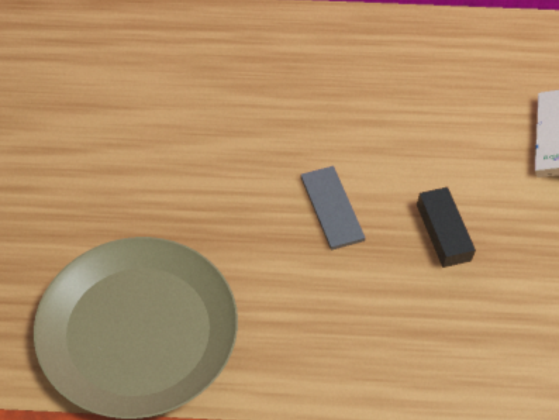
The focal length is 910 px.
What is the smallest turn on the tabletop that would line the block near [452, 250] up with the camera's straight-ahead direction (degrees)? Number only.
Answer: 17
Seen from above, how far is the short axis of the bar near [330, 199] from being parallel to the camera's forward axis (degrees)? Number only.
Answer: 72
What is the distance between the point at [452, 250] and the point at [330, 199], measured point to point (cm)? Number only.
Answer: 9.9
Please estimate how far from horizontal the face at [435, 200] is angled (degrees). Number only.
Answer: 0
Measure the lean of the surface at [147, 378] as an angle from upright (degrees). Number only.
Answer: 90
